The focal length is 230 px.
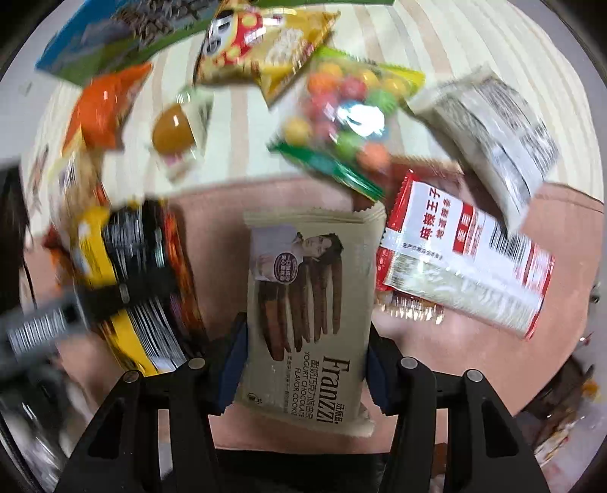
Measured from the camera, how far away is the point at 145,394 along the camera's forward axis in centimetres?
5.3

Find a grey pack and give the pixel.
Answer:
(489, 128)

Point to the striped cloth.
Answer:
(247, 125)

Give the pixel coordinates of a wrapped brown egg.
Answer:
(173, 128)

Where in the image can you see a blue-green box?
(113, 34)

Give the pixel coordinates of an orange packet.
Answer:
(102, 106)

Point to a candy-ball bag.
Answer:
(341, 117)
